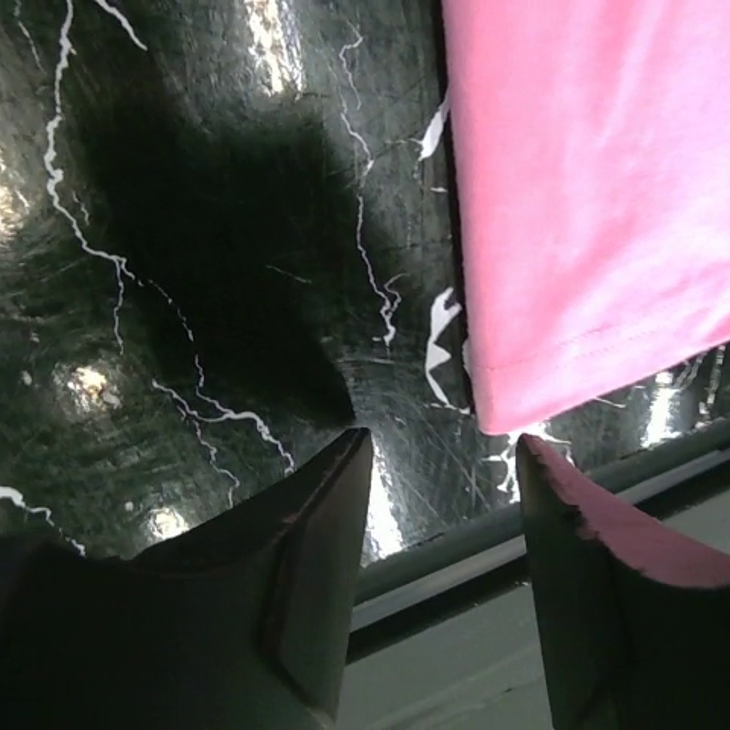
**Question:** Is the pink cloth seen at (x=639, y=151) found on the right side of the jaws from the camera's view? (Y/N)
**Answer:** Y.

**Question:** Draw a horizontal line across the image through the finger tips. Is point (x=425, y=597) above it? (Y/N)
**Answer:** N.

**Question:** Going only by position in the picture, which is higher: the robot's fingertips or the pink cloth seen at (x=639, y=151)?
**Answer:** The pink cloth seen at (x=639, y=151).

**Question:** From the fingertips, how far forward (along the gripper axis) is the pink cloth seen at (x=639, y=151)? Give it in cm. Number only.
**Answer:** 5

